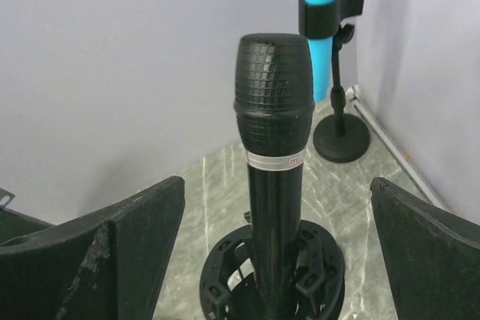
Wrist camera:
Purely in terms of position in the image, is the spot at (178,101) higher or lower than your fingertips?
higher

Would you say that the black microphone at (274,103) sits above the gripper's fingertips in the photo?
yes

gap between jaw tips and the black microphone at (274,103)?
3.8 centimeters

